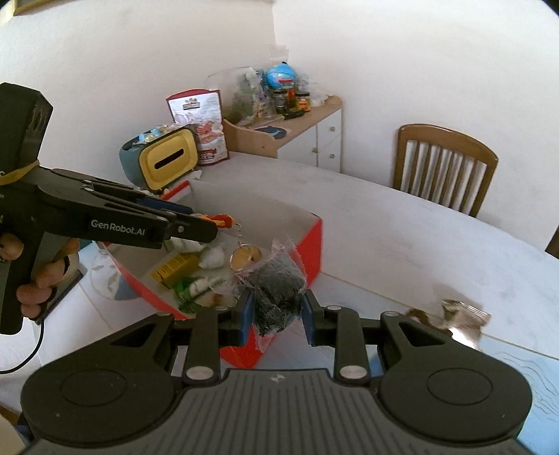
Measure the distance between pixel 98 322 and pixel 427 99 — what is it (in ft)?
4.254

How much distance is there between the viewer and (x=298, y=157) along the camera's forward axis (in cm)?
87.6

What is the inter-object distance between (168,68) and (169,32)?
13.5cm

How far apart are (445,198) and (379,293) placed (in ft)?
2.923

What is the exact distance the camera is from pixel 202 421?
41mm

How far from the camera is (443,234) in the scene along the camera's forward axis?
0.452 metres

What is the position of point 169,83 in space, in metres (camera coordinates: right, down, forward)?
(-0.353, -0.502, 0.711)

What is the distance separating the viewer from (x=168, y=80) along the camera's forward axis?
2.298 ft

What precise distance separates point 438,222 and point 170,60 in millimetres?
900

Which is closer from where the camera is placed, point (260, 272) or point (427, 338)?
point (427, 338)

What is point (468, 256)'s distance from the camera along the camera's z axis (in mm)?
402

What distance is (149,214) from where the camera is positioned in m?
0.140

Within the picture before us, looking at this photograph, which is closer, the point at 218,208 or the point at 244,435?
the point at 244,435

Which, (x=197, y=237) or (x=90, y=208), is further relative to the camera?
(x=197, y=237)

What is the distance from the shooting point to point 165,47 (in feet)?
2.072

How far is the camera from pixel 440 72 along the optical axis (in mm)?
761

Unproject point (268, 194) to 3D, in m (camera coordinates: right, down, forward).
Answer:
(-0.019, -0.095, 0.601)
